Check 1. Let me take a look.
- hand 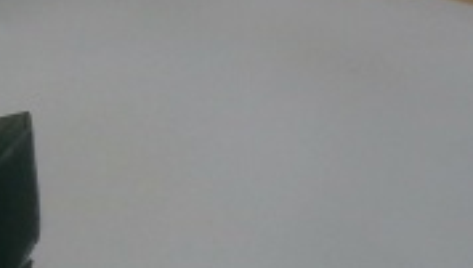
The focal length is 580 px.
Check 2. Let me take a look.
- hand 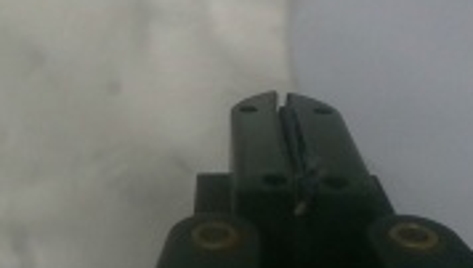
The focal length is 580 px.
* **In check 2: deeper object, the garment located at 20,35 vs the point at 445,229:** garment located at 20,35
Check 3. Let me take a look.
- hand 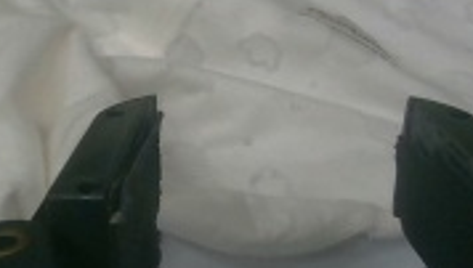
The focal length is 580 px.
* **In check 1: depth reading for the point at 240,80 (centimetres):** 35
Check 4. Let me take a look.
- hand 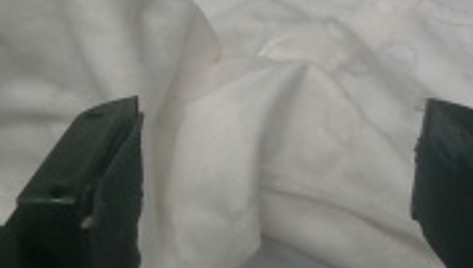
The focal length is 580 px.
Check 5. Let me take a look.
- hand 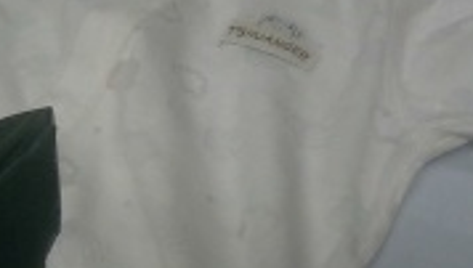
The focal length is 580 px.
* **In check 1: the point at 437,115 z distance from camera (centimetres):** 32
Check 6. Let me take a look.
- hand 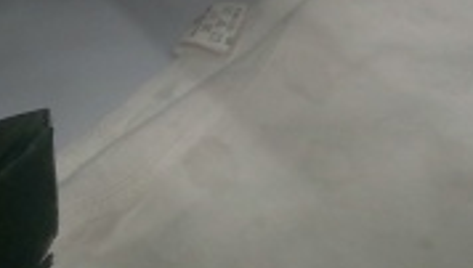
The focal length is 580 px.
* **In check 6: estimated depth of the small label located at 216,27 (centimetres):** 20
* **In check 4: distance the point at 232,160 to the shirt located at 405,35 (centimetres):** 12
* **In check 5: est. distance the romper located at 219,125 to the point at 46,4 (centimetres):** 11
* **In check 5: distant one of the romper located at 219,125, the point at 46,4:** point at 46,4
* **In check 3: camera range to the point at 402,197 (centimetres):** 10
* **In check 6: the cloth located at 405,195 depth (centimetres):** 15
